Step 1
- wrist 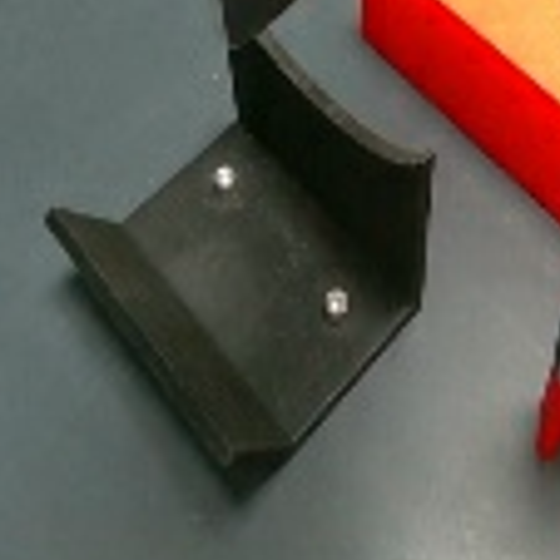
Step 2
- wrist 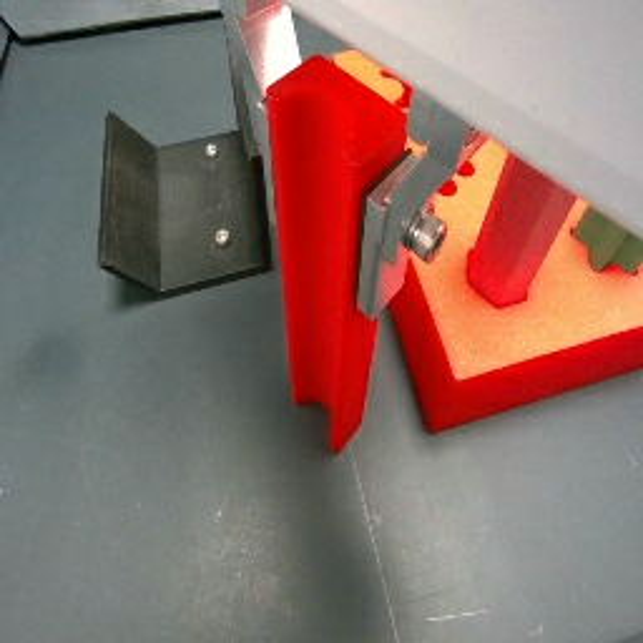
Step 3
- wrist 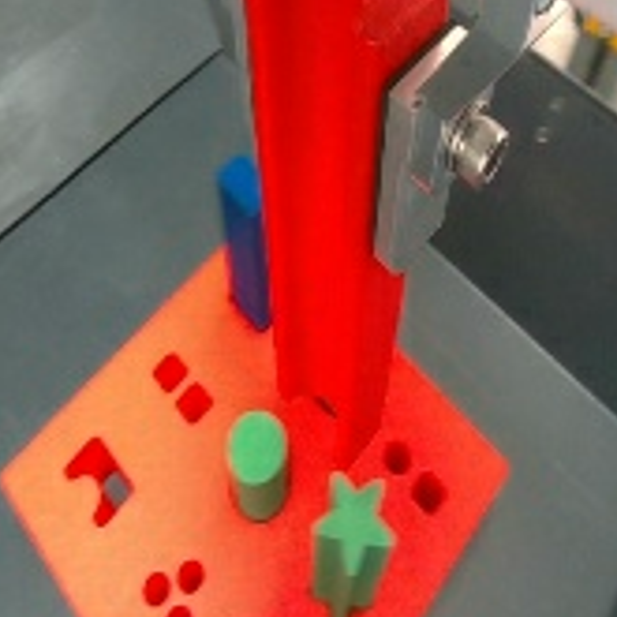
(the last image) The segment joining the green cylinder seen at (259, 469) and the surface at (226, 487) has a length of 56mm.
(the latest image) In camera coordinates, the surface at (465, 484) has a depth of 371mm.
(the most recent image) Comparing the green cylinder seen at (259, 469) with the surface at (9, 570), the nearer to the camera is the green cylinder seen at (259, 469).
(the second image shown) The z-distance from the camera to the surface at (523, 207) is 170mm.
